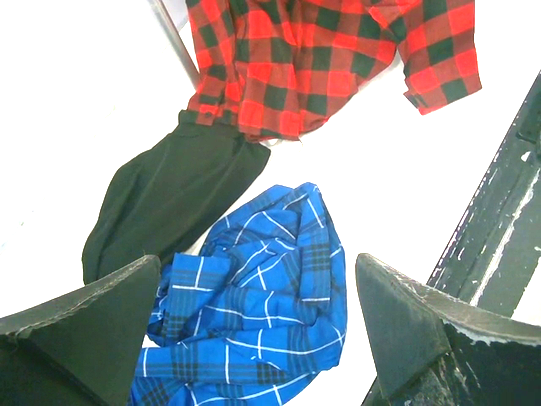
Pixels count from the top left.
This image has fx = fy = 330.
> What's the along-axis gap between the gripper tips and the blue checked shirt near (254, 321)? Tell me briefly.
Looks like 0.117 m.
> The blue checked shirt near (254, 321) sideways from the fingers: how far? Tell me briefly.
Roughly 0.021 m left for the blue checked shirt near (254, 321).
